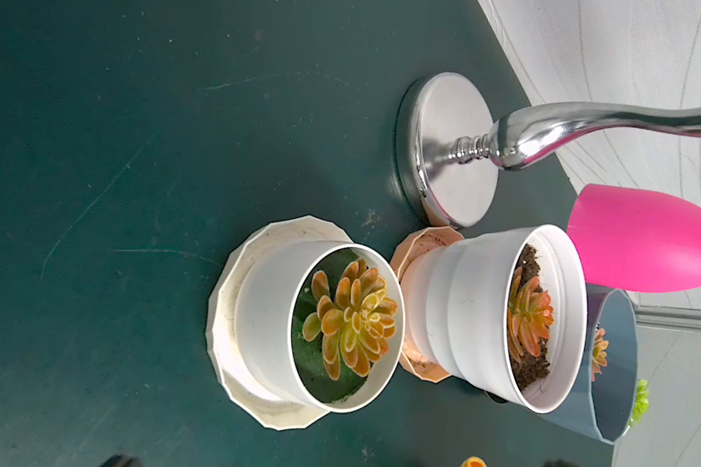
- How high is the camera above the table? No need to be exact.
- approx. 255 mm
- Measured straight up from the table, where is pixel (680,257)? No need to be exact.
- approx. 186 mm
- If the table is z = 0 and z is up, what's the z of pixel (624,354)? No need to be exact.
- approx. 114 mm
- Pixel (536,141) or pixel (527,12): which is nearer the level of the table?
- pixel (527,12)
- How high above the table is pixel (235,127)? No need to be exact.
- approx. 0 mm
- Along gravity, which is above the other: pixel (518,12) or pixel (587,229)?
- pixel (587,229)
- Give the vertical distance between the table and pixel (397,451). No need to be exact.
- approx. 0 mm
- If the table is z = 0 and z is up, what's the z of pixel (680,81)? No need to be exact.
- approx. 149 mm
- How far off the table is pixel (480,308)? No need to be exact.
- approx. 101 mm
